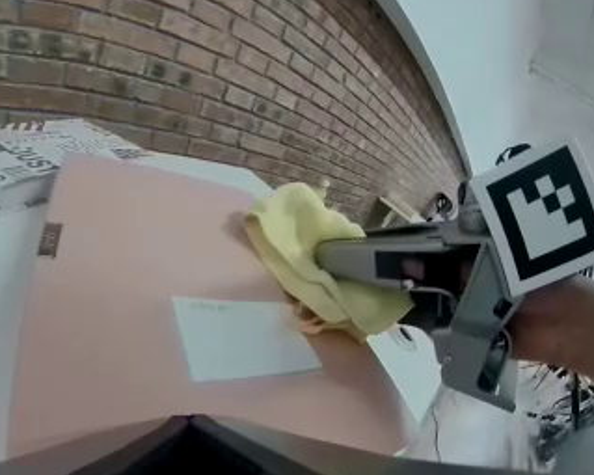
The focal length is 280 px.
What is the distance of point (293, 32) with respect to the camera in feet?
2.623

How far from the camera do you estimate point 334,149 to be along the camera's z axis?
4.268 ft

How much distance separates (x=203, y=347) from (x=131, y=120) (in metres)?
0.676

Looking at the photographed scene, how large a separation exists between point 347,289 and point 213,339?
116 millimetres

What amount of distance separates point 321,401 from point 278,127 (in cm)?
95.5

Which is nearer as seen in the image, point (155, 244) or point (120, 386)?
point (120, 386)

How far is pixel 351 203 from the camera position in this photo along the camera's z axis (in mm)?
1761

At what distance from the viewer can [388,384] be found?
0.192 meters

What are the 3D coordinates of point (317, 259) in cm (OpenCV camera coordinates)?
(1.7, 1.8, 23.7)

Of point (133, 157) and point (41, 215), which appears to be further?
point (133, 157)

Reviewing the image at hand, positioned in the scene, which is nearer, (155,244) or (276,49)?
(155,244)

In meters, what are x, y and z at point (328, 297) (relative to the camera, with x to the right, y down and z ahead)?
(0.025, 0.044, 0.219)

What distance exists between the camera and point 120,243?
0.509 ft

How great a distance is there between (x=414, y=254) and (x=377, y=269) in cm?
2.6

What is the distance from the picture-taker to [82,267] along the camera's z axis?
0.123 m

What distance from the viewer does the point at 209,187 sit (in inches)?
12.32

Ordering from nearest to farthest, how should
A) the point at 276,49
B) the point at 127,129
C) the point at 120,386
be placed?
the point at 120,386 → the point at 127,129 → the point at 276,49

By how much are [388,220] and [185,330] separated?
6.933ft

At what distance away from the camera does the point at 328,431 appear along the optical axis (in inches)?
5.50

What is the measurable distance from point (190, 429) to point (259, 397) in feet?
0.174

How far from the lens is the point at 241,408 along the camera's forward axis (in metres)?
0.121

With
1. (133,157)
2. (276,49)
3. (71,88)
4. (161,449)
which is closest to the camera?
(161,449)

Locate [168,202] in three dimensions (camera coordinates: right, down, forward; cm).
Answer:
(-11.0, -3.4, 23.2)
